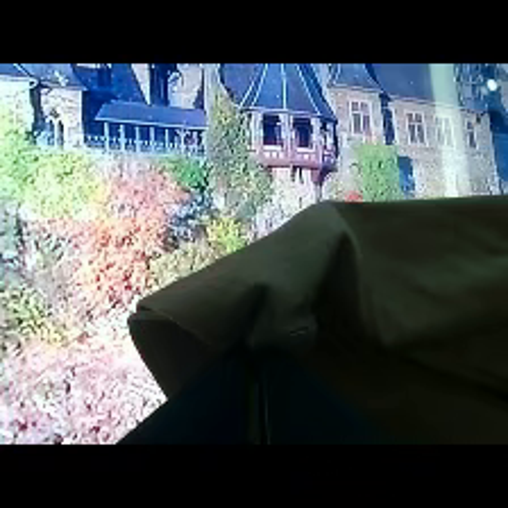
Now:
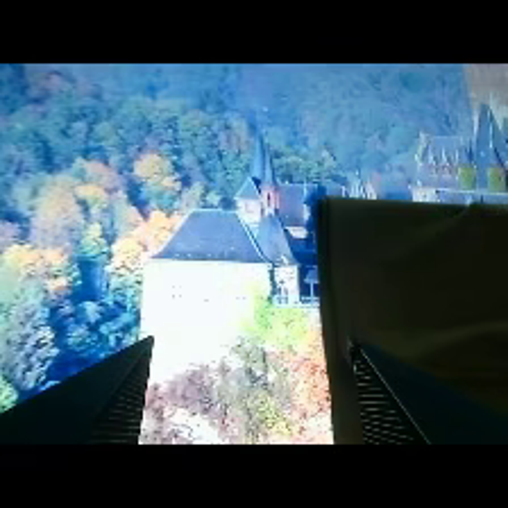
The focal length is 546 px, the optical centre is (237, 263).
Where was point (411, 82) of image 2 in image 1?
out of view
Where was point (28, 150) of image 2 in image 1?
out of view
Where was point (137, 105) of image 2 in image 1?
out of view
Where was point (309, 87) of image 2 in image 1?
out of view
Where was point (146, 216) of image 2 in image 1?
out of view
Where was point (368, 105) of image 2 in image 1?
out of view
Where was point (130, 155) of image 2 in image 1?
out of view
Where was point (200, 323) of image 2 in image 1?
out of view
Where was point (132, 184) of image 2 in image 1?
out of view
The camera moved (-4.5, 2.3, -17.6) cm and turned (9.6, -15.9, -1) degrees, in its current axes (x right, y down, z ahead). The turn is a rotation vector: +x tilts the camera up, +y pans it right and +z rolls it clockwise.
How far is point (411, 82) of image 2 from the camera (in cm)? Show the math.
Match in image 1: out of view, so can't triangulate
Depth by eye ~ 51.8 cm
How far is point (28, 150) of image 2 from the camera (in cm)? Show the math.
Match in image 1: out of view, so can't triangulate
Depth by eye ~ 46.9 cm
